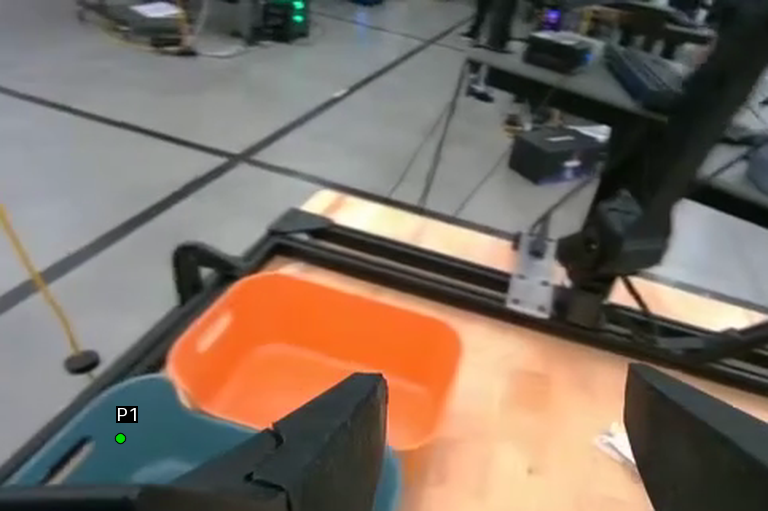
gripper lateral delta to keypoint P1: left: 9 in
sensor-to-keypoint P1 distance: 13 in
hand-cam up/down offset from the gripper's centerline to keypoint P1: down: 6 in
